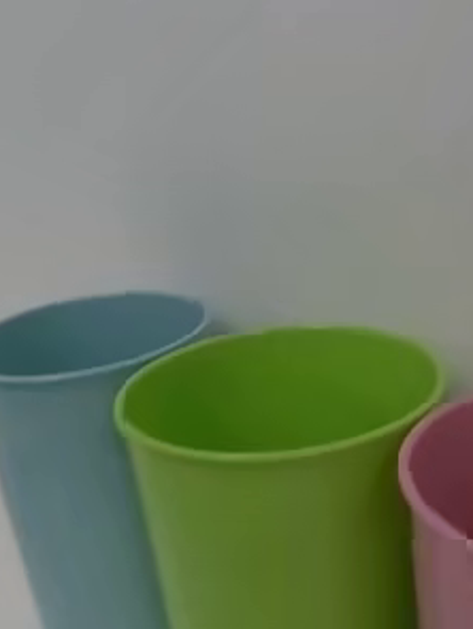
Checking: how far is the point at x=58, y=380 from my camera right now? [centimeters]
45.9 centimeters.
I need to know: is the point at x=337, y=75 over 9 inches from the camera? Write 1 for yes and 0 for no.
1
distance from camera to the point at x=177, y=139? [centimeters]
57.9 centimeters.
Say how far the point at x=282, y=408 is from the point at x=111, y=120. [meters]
0.259 meters.
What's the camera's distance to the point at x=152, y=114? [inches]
23.2 inches.
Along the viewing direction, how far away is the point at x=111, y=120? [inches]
24.4 inches.
